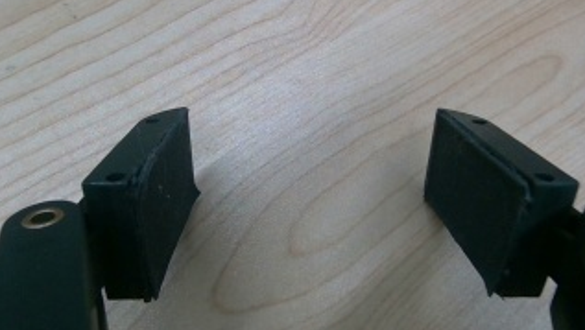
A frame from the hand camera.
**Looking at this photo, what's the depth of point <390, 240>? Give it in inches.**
~4.0 inches.

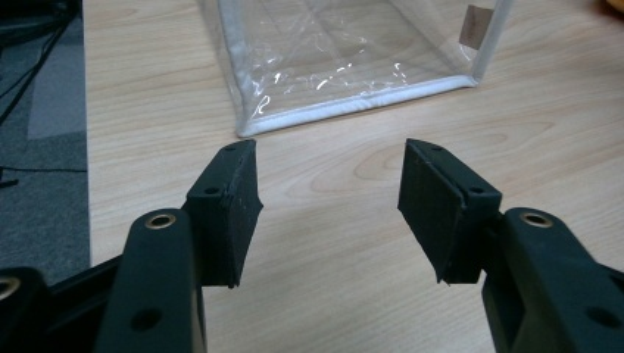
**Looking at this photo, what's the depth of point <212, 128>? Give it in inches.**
~8.1 inches.

